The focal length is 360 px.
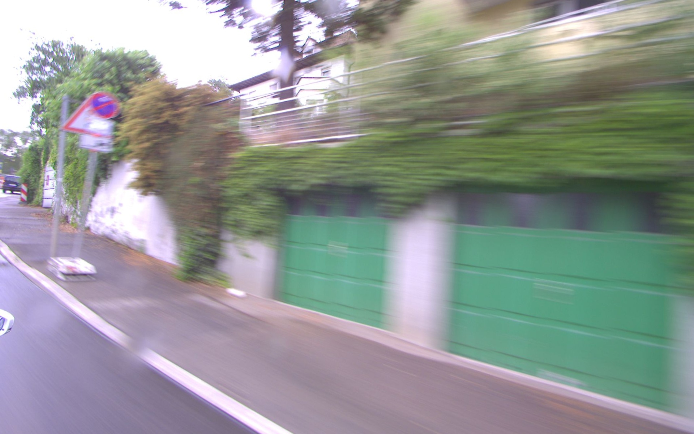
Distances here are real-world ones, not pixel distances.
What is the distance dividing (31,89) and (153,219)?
14447 millimetres

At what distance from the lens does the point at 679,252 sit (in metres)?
3.32

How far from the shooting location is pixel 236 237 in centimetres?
675

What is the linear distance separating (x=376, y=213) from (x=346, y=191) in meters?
0.57

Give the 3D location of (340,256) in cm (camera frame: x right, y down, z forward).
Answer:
(-13, 45, 566)

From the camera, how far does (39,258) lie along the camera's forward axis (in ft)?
23.8

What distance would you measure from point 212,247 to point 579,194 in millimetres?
6008

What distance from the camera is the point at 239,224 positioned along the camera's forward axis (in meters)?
6.74

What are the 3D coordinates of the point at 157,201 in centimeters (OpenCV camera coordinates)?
(-441, -55, 825)

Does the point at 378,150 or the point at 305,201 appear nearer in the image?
the point at 378,150

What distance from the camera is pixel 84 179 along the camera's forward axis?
11987 millimetres

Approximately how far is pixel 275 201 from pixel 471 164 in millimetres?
3344

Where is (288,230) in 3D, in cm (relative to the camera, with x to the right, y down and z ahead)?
(-108, 6, 636)

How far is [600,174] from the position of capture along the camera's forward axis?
11.5ft

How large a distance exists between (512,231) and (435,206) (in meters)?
0.95

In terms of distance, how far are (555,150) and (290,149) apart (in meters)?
3.95

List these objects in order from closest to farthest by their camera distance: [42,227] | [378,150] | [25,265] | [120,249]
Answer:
1. [378,150]
2. [25,265]
3. [120,249]
4. [42,227]

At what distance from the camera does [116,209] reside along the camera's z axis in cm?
1024

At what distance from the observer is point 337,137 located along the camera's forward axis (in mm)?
5753

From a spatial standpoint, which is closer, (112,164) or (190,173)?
(190,173)

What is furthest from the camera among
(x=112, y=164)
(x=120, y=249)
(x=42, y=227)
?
(x=42, y=227)

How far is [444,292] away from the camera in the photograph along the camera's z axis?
4650mm
